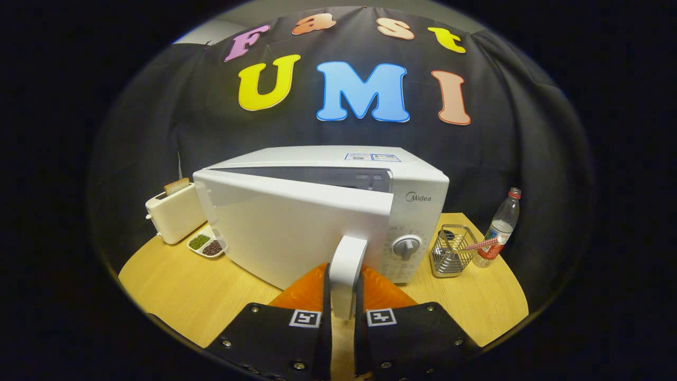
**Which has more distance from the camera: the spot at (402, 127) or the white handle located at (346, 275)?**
The spot at (402, 127) is farther.

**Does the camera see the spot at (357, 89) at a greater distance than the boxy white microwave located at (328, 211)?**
Yes.

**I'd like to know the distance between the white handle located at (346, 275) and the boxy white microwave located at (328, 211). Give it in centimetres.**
Best guess: 5.5 cm.

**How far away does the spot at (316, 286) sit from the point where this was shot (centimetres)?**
Approximately 10.4 cm.

